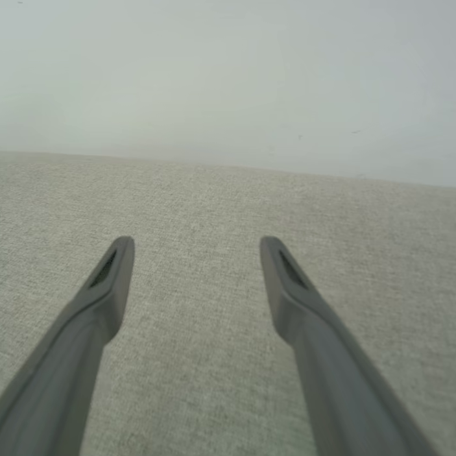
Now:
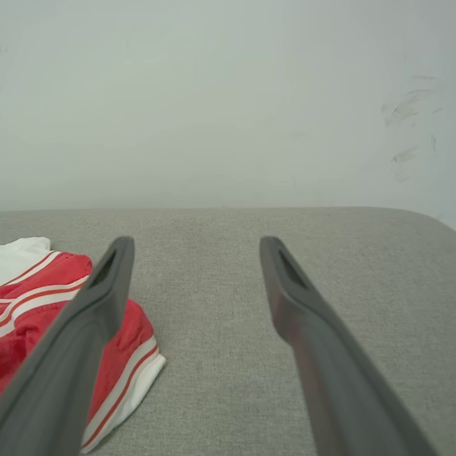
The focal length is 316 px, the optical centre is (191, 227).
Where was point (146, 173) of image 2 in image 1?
[247, 114]
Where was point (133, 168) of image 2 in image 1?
[227, 106]
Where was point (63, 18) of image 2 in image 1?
out of view
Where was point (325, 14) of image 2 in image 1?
out of view
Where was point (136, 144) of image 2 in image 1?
[238, 67]
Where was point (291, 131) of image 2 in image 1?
out of view
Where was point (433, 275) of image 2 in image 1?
out of view
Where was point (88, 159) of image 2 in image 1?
[165, 88]
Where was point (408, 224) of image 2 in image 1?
out of view
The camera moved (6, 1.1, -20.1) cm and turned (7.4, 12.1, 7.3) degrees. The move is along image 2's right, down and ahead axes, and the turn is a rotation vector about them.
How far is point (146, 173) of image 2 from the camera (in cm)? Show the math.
In image 1: (247, 114)
Lens distortion: small
Without the rotation = (247, 114) rotated by (-7.4, -12.1, -7.3) degrees = (167, 157)
Disparity in x = 167 - 146 = 21 px
Pixels from centre = 167 - 191 = -24 px
Depth = (focal length * move right - pixels from centre * move ahead) / disparity = (316 * 6 - (-24) * (-20.1)) / 21 = (1896 - 482.4) / 21 = 1413.6 / 21 = 67.3 cm
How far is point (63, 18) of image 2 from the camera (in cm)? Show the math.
In image 1: out of view, so can't triangulate
Depth ~ 53.6 cm
